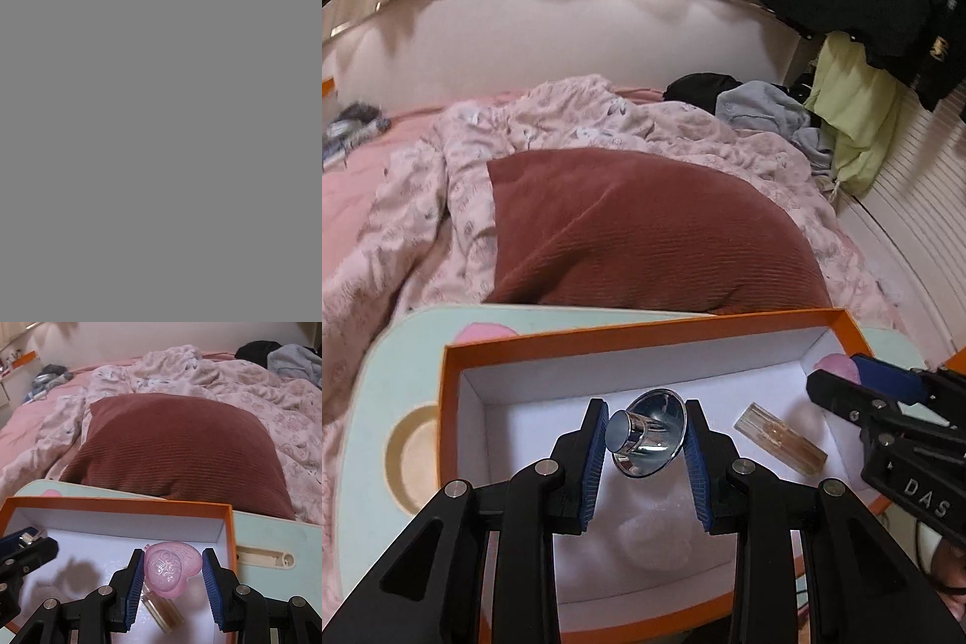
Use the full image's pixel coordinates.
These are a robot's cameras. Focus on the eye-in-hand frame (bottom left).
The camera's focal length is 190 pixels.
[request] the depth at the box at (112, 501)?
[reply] The camera is 14.9 cm from the box at (112, 501).
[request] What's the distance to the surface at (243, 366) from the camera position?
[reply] That's 67.6 cm.
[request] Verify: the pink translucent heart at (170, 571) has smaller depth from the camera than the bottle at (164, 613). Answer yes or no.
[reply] yes
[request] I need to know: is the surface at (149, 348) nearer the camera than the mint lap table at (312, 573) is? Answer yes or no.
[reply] no
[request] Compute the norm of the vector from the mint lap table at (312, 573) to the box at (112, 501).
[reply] approx 21.5 cm
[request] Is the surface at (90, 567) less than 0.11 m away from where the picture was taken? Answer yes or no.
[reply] no
